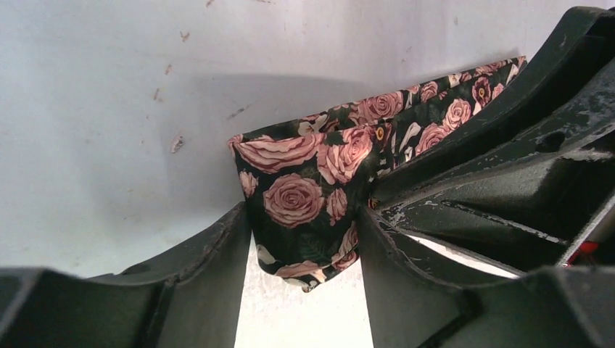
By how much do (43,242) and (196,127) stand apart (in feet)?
0.230

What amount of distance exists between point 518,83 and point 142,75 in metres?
0.162

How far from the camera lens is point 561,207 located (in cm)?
12.7

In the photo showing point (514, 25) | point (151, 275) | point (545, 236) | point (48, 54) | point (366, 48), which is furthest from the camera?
point (514, 25)

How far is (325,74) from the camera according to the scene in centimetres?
16.9

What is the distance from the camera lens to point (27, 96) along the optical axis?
10.4 cm

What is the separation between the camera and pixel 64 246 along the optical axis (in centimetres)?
11.7

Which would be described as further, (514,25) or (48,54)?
(514,25)

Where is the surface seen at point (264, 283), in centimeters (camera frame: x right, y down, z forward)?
(-2.5, 5.9, 17.0)

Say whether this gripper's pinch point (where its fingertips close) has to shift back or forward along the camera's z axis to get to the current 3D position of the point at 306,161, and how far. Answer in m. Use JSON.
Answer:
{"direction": "back", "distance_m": 0.024}

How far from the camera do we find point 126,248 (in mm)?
129

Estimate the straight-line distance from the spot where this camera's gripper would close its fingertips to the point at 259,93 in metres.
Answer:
0.061

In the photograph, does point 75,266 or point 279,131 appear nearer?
point 75,266

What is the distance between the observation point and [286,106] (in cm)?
16.0

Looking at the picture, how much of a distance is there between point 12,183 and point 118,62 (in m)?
0.055

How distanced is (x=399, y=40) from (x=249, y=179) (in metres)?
0.136

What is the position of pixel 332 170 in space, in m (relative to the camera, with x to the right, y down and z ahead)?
(0.009, -0.002, 0.131)

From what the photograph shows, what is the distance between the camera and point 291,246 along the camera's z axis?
0.131m

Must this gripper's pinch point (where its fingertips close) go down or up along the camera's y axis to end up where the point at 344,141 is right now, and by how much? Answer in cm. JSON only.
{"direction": "up", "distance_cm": 3.2}

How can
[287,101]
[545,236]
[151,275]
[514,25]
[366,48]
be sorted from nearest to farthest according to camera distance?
[151,275] < [545,236] < [287,101] < [366,48] < [514,25]

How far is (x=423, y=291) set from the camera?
6.4 cm

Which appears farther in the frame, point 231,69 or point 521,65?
point 521,65

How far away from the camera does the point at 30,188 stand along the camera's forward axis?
0.108 meters

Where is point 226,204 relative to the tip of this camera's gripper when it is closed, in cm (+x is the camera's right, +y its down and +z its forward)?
(-3.8, -0.3, 0.1)

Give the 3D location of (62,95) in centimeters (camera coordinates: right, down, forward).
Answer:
(-8.7, -2.8, 10.9)

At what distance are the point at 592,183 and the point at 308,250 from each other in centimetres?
11.1

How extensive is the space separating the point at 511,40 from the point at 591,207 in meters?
0.218
